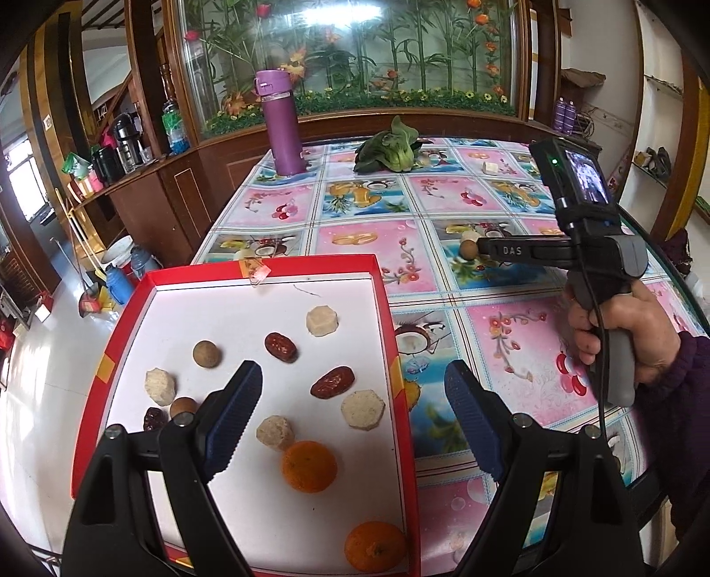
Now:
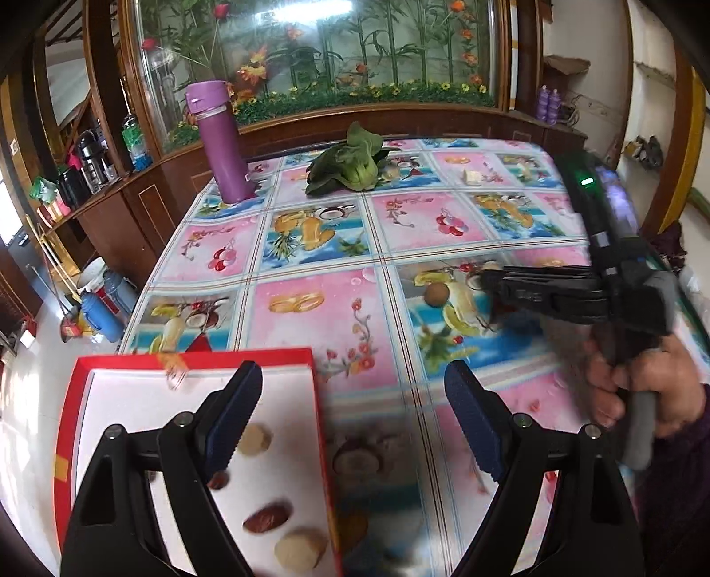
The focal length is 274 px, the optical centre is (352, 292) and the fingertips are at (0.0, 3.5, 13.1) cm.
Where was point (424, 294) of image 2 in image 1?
[453, 238]
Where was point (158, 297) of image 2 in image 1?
[226, 235]
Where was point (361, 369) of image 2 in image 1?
[409, 280]
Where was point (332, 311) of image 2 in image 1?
[384, 244]
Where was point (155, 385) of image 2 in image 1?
[229, 292]
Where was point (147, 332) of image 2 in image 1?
[217, 258]
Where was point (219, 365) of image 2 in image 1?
[295, 272]
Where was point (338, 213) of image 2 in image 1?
[382, 185]
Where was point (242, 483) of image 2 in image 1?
[313, 357]
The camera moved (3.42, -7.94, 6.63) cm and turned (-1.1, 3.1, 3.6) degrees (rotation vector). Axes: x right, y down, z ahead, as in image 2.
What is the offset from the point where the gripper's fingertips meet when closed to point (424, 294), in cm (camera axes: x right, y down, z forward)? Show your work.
In image 1: (453, 238)
Lens distortion: too large to triangulate
Estimated depth: about 24.8 cm
Right of the camera: about 6.7 cm
Down from the camera: about 0.2 cm
Offset = (right, down, depth) - fingertips = (6.7, 0.2, 24.8) - (0.0, 3.5, 13.1) = (6.7, -3.3, 11.7) cm
Between the fingers? no
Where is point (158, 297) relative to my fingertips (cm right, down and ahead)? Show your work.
In image 1: (226, 235)
Lens distortion: too large to triangulate
Estimated depth: about 26.6 cm
Right of the camera: about -23.0 cm
Down from the camera: about 0.6 cm
Offset = (right, down, depth) - fingertips = (-23.0, 0.6, 26.6) - (0.0, 3.5, 13.1) = (-23.0, -2.9, 13.5) cm
Between the fingers? no
